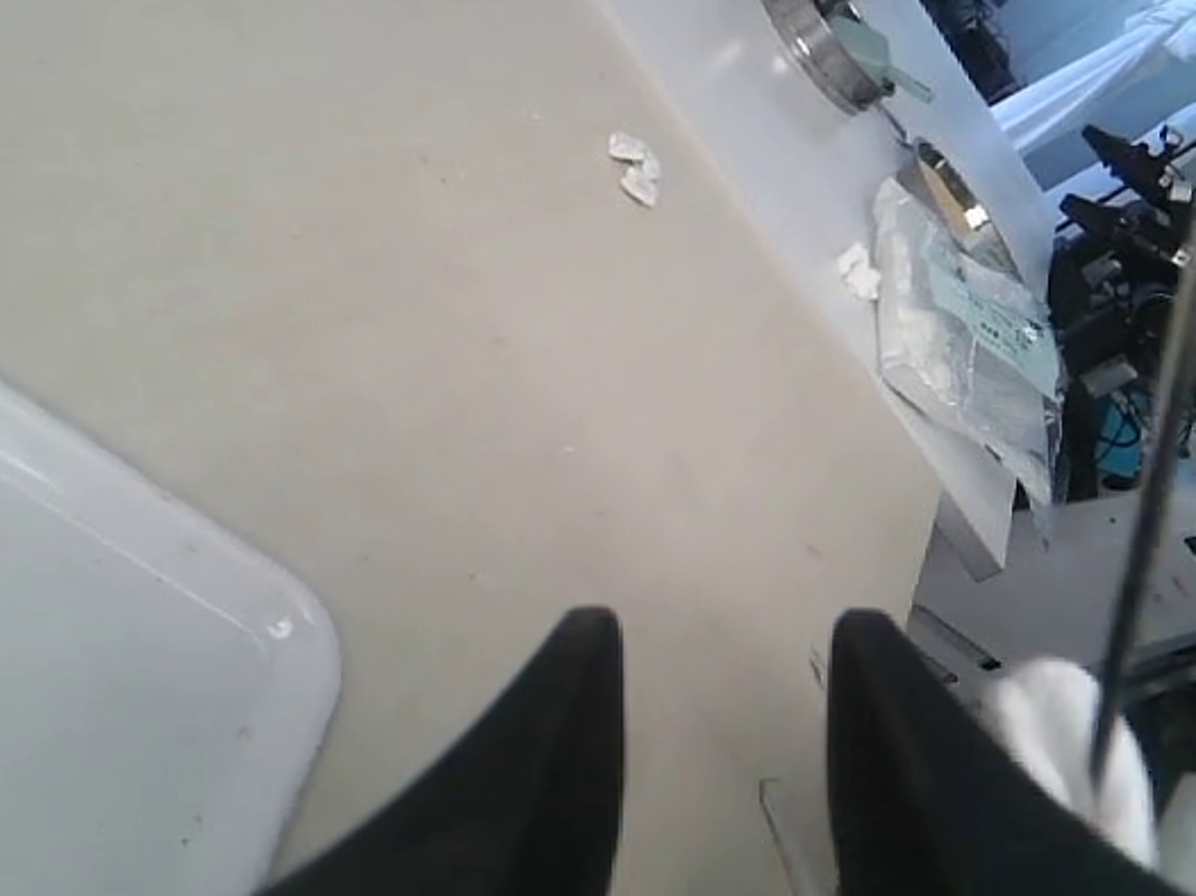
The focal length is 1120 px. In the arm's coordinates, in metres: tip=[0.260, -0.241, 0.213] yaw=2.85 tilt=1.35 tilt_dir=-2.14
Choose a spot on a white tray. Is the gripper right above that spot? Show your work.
White tray: at (164, 660)
Going straight down, the gripper lands: below the image
Error right in the image ≈ 0.025 m
Error up in the image ≈ 0.121 m
Image right, in the arm's axes = (cos(yaw), sin(yaw)) = (cos(2.85), sin(2.85)) = (-0.958, 0.287)
Image up, in the arm's axes = (-sin(yaw), cos(yaw)) = (-0.287, -0.958)
Move = error right × image right + error up × image up = 0.025 × (-0.958, 0.287) + 0.121 × (-0.287, -0.958) = (-0.059, -0.109) m
Target = tip + move = (0.260, -0.241) + (-0.059, -0.109) = (0.201, -0.350) m
Distance to move = √((-0.059)² + (-0.109)²) = 0.124 m
Lined up (within 0.02 m)? 0.124 ≥ 0.02, so no
